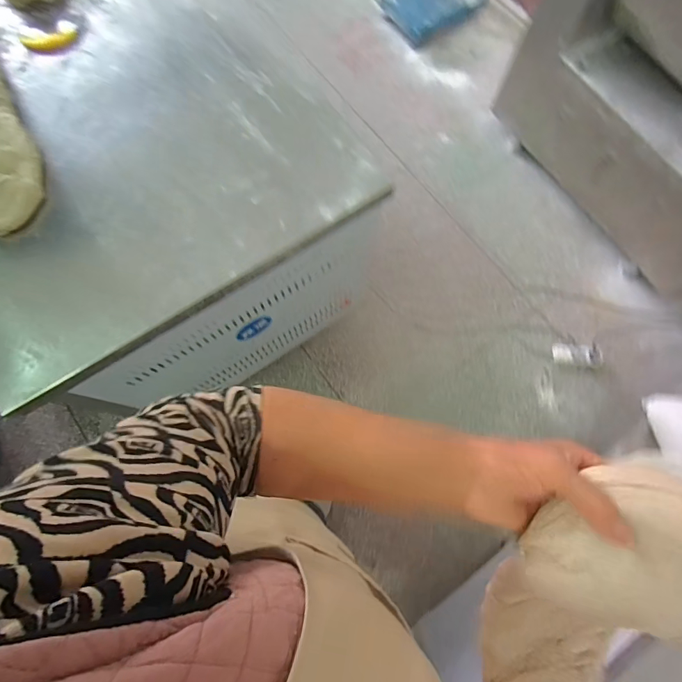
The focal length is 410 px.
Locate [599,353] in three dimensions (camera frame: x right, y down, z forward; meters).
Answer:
(0.897, 0.042, 1.419)

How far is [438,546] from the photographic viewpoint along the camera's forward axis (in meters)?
1.254

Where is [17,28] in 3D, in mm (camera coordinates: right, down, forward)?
(-698, -674, 883)

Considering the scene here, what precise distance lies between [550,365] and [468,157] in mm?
866

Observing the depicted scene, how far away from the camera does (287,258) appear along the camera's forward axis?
2.547ft

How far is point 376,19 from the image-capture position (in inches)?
71.75

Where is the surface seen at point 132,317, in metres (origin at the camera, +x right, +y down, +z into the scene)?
(-0.357, -0.040, 0.701)

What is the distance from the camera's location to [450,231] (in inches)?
61.19

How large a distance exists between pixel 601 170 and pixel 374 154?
32.14 inches

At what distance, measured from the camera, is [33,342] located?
681 millimetres

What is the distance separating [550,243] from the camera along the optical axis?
1.557 meters

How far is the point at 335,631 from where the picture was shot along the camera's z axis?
0.653 feet

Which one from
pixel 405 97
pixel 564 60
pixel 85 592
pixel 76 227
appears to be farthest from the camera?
pixel 405 97

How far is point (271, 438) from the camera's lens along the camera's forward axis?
12.50 inches

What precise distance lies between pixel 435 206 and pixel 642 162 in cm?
64.8

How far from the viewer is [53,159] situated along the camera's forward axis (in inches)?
30.26

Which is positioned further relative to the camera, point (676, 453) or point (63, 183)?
point (676, 453)

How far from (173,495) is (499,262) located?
1.605 m

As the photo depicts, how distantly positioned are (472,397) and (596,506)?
119.4cm

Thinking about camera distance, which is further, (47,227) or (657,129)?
(657,129)

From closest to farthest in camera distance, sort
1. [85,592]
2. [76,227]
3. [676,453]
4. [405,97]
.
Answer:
[85,592] → [76,227] → [676,453] → [405,97]

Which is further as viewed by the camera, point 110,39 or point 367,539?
point 367,539

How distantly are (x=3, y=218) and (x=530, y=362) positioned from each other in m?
1.475
